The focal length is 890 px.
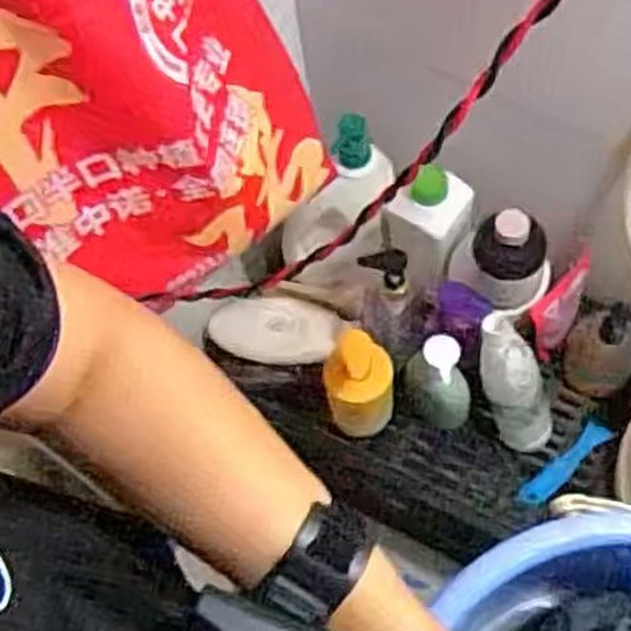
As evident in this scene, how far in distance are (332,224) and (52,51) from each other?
50.8 cm

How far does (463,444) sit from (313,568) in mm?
706

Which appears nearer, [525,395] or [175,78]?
[175,78]

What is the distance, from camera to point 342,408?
0.990m

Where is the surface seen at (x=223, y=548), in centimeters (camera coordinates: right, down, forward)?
(-4.0, 10.5, 40.7)

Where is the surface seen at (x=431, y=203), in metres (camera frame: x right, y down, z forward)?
(0.128, -0.122, 0.963)

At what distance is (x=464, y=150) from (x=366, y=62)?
6.84 inches

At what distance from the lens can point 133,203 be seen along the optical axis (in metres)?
0.679

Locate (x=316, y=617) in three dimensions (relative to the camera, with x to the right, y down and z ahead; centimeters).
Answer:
(0.1, 13.8, 40.7)

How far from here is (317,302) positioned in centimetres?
114.0

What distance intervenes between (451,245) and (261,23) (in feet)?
1.215

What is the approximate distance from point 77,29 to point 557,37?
1.508 ft

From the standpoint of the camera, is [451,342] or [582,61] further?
[451,342]

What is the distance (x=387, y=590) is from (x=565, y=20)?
58.2 centimetres

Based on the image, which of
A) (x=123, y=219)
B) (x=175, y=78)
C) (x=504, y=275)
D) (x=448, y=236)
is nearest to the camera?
(x=175, y=78)

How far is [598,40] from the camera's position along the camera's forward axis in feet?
2.597

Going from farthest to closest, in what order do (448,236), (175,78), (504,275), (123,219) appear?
(448,236) > (504,275) > (123,219) > (175,78)

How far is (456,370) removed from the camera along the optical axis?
978 millimetres

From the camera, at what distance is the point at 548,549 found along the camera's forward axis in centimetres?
54.5

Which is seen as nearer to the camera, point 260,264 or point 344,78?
point 344,78

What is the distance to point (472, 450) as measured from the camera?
1.088 metres

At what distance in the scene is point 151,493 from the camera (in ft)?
1.316

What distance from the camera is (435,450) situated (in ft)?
3.592
